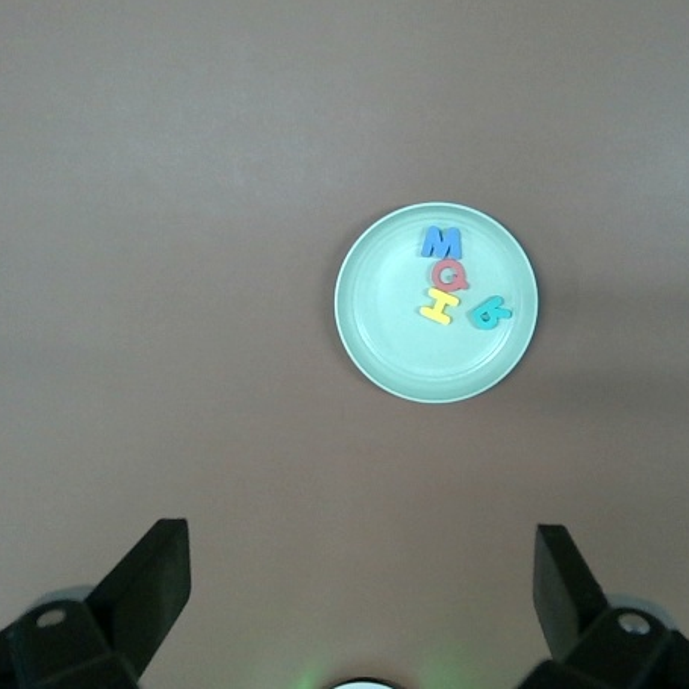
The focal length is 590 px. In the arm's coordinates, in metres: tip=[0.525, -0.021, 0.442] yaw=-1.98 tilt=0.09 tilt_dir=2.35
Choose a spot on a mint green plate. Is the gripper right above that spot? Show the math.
Mint green plate: at (420, 359)
Going straight down, the gripper lands at: (404, 318)
Error right in the image: about 0.016 m
Error up in the image: about -0.043 m
Image right, in the arm's axes = (cos(yaw), sin(yaw)) = (cos(-1.98), sin(-1.98)) = (-0.398, -0.917)
Image up, in the arm's axes = (-sin(yaw), cos(yaw)) = (0.917, -0.398)
Move = error right * image right + error up * image up = 0.016 * (-0.398, -0.917) + (-0.043) * (0.917, -0.398) = (-0.046, 0.002) m
Target = tip + move = (0.525, -0.021) + (-0.046, 0.002) = (0.479, -0.019) m
Length of the move = sqrt((-0.046)^2 + 0.002^2) = 0.046 m
Lined up (within 0.02 m)? 0.046 >= 0.02, so no
